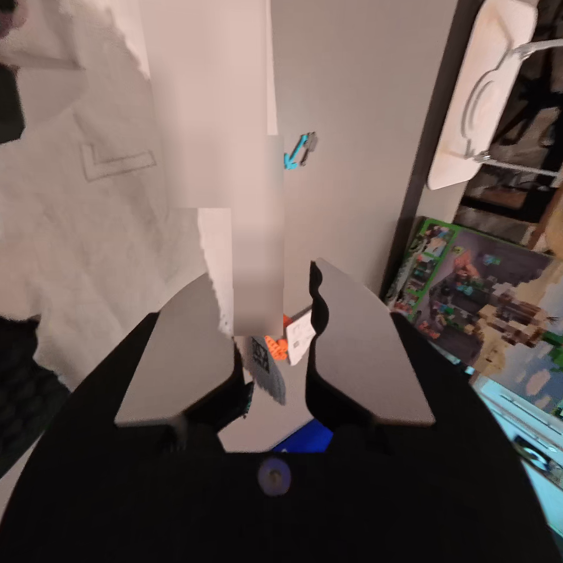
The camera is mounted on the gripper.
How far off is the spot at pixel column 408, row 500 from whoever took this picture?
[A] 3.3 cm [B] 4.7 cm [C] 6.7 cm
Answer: B
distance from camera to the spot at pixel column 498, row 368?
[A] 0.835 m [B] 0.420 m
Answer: B
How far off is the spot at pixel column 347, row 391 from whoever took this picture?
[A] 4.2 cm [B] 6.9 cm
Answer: B
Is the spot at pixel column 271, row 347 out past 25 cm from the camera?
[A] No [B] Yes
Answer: B
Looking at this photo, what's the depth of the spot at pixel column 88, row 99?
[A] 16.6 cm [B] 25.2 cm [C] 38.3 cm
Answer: A
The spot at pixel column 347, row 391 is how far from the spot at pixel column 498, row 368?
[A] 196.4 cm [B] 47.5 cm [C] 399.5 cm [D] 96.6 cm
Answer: B
